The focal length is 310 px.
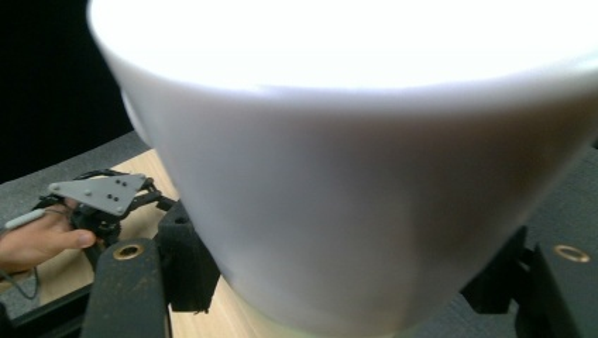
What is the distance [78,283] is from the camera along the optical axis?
393 millimetres

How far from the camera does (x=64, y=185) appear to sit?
30.4 centimetres

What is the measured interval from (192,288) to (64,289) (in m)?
0.432

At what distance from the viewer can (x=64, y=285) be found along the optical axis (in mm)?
393

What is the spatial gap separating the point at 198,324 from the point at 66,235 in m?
0.175

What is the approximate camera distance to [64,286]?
392mm

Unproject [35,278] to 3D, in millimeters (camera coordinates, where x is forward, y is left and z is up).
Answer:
(400, 345, -144)

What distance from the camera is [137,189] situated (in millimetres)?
350

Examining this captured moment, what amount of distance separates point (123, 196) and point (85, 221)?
0.181 feet

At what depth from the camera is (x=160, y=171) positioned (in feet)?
1.705

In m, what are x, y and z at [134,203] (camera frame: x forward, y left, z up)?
(0.392, 0.210, -0.045)

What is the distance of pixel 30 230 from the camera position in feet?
1.108

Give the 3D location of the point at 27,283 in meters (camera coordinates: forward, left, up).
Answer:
(0.395, 0.352, -0.150)

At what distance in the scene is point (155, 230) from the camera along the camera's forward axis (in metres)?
0.438

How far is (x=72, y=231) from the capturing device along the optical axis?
33.9 cm

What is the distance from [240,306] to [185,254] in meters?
0.317
